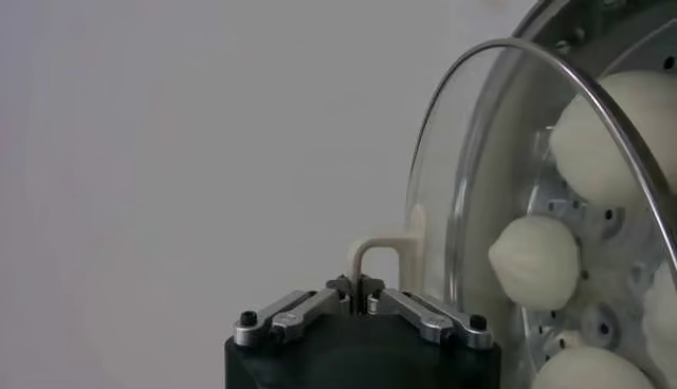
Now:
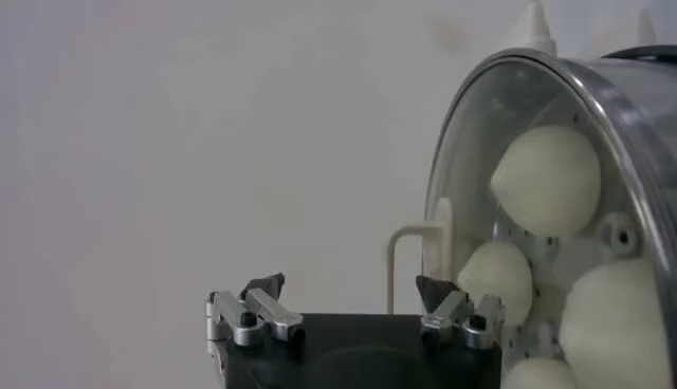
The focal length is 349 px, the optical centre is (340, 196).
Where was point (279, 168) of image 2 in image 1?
[289, 129]
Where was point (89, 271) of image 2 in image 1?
[79, 226]
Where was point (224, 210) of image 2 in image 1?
[227, 171]
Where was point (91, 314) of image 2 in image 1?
[81, 272]
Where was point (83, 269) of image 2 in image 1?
[72, 224]
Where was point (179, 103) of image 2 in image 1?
[182, 48]
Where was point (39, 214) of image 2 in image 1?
[26, 161]
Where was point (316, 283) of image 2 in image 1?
[322, 255]
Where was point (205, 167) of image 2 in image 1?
[208, 122]
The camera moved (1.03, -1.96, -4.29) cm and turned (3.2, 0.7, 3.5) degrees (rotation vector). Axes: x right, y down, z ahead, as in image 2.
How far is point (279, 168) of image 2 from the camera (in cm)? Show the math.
Match in image 1: (289, 129)
Lens distortion: small
Corrected for the turn = (289, 129) rotated by (-3.2, -0.7, -3.5) degrees = (282, 152)
Shift in y = 152 - 168 = -16 px
Pixels from centre = 152 - 196 = -44 px
Depth = (focal length · move down - pixels from centre · move ahead) / shift = (349 · (-1.96) - (-44) · (-4.29)) / (-16) = (-684.04 - 188.76) / (-16) = -872.8 / (-16) = 54.5 cm
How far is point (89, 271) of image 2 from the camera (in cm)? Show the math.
Match in image 1: (79, 226)
Lens distortion: small
Corrected for the turn = (79, 226) rotated by (-3.2, -0.7, -3.5) degrees = (73, 262)
Shift in x = 73 - 89 = -16 px
Pixels from centre = 73 - 340 = -267 px
Depth = (focal length · move right - pixels from centre · move ahead) / shift = (349 · 1.03 - (-267) · (-4.29)) / (-16) = (359.47 - 1145.43) / (-16) = -785.96 / (-16) = 49.1 cm
